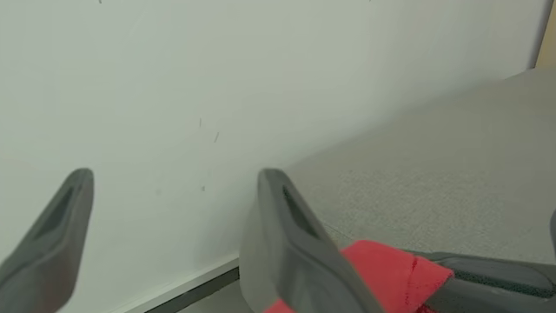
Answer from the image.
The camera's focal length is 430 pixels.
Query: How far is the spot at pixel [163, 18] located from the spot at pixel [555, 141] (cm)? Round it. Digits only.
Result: 64
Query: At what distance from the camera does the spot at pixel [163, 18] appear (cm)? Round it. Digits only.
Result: 58
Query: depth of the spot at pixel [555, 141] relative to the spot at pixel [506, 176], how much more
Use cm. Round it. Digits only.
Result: 12
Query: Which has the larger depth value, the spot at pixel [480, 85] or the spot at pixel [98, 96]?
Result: spot at pixel [480, 85]
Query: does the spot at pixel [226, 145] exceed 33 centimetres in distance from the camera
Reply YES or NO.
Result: YES.
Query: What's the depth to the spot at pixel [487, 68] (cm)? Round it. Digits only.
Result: 139
